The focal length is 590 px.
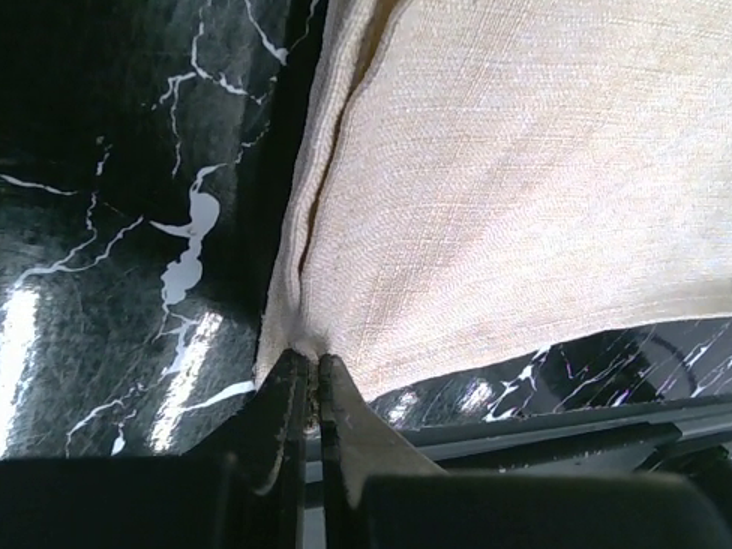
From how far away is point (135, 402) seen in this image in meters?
0.142

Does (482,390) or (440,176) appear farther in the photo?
(482,390)

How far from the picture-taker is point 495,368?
22.7 cm

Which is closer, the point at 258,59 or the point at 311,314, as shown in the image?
the point at 258,59

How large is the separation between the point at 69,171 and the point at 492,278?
0.387 ft

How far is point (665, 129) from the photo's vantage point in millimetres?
169

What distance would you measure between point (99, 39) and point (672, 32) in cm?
12.8

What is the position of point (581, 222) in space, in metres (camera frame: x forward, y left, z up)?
(0.179, -0.064, 0.015)

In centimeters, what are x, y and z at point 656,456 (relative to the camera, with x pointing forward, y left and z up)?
(44.7, -21.6, -13.7)

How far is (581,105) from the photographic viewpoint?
0.470 ft

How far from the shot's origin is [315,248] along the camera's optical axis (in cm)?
12.9

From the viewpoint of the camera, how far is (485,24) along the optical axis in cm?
11.5

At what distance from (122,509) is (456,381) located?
0.640ft

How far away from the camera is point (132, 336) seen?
12.8 centimetres

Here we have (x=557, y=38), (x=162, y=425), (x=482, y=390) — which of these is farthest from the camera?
(x=482, y=390)

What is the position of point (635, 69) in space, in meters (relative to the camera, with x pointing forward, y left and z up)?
(0.145, -0.065, 0.049)

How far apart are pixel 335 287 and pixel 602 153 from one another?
0.268ft

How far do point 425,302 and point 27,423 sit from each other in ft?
0.342

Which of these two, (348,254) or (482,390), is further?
(482,390)

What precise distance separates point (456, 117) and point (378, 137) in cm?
1.9

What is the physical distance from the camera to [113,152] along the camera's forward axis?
0.098 meters

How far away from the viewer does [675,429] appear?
44.0 centimetres

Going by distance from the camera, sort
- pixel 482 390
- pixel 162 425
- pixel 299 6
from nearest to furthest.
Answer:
pixel 299 6
pixel 162 425
pixel 482 390
